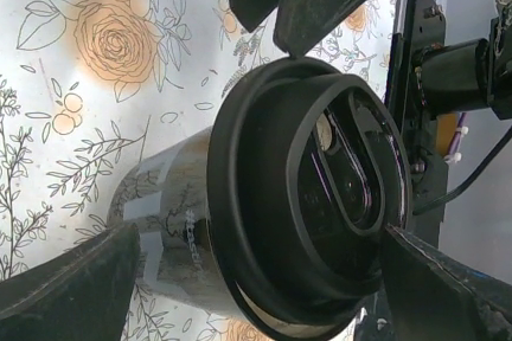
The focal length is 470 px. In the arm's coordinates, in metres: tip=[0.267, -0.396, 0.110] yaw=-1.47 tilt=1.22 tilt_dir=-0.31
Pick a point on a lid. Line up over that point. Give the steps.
Lid: at (308, 184)
Going straight down, the gripper lands at: (259, 235)
Gap right in the image ~ -0.004 m
Gap up in the image ~ 0.014 m
Image right, in the arm's axes = (cos(yaw), sin(yaw)) = (cos(-1.47), sin(-1.47)) = (0.101, -0.995)
Image up, in the arm's axes = (-sin(yaw), cos(yaw)) = (0.995, 0.101)
Move = gap right * image right + gap up * image up = -0.004 * (0.101, -0.995) + 0.014 * (0.995, 0.101) = (0.014, 0.005) m
Goal = tip + move = (0.267, -0.396) + (0.014, 0.005) = (0.281, -0.391) m
Length of the move = sqrt(0.014**2 + 0.005**2) = 0.015 m
Already lined up (within 0.02 m)? 0.015 < 0.02, so yes
